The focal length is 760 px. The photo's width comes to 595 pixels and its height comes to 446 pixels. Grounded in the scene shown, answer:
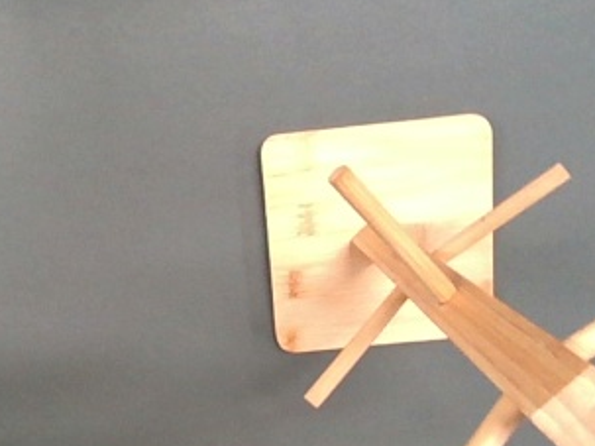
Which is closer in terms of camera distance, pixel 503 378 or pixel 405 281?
pixel 503 378

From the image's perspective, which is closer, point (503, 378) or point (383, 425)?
point (503, 378)

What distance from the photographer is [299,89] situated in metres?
0.557

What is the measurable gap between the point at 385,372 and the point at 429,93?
0.208m

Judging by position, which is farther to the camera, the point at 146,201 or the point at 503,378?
the point at 146,201

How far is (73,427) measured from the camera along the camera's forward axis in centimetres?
57.2

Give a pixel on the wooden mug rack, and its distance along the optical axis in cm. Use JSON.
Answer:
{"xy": [434, 281], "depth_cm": 34.3}

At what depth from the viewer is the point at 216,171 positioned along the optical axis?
21.97 inches

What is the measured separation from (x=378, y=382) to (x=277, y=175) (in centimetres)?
17.9

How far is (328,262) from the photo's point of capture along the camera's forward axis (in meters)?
0.564

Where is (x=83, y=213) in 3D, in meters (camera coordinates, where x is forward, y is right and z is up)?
(0.551, -0.158, 0.008)

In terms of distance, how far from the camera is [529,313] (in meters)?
0.598

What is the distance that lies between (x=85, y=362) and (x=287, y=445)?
0.566ft

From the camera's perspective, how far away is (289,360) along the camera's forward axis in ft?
1.913

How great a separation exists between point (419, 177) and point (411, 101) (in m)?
0.054

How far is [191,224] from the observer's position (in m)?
0.561

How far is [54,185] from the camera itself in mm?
546

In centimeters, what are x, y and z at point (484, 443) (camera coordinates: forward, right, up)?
(26.4, 6.3, -7.6)
